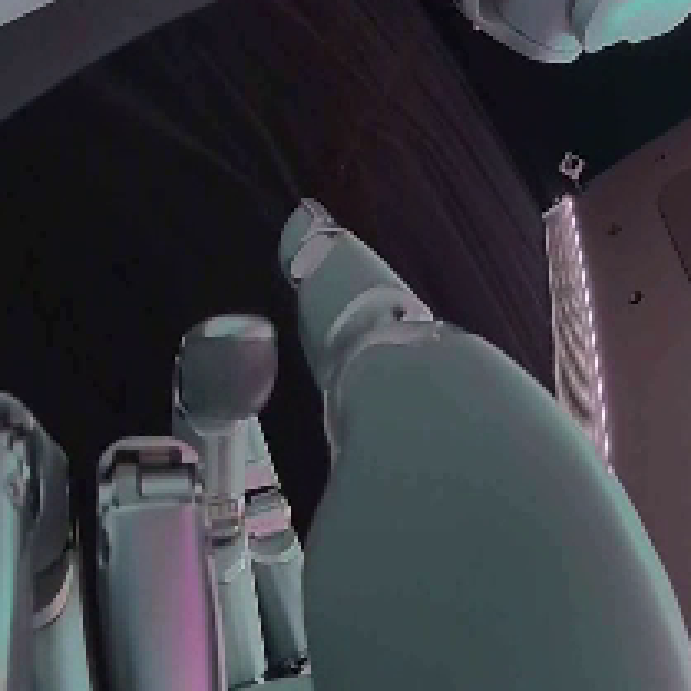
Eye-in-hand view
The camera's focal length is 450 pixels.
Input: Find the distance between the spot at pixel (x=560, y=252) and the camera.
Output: Around 263.1 cm
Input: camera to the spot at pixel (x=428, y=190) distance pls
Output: Around 169.1 cm
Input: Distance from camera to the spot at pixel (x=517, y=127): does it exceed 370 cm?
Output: No
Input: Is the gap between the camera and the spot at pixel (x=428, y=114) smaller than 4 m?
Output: Yes
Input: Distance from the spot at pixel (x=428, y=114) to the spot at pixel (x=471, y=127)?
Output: Around 54.9 cm
